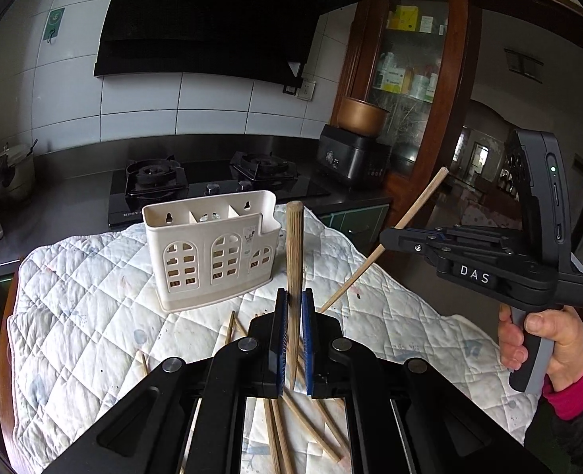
From where this photo was taken, how far away is the spot at column 194, row 311? Measure in centimetres. No need to be exact. Digits only.
33

Of the spot at column 189, row 331 and the spot at column 229, row 381, which has the smaller depth?
spot at column 229, row 381

Which is more close to camera, the spot at column 264, row 166 or the spot at column 306, row 133?
spot at column 264, row 166

Is the distance from the camera to the spot at column 357, row 224 greater than the distance to the spot at column 204, row 301?
yes

